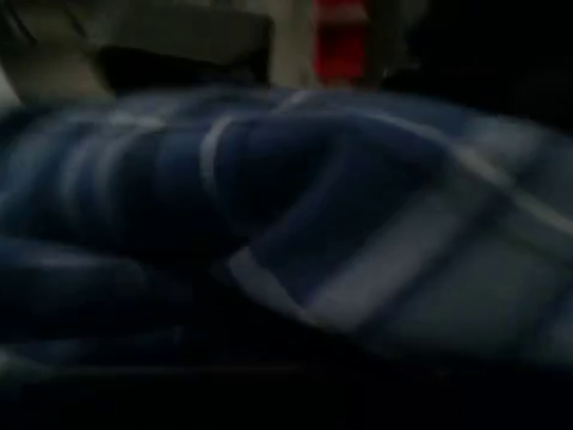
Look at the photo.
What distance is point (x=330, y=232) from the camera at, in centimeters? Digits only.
5.2
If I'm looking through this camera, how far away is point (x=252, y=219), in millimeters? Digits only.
55
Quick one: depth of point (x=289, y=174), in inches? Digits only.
2.1
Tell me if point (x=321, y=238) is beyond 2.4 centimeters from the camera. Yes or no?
yes
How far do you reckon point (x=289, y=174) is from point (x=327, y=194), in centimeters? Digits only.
0.6
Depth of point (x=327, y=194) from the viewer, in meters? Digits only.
0.052
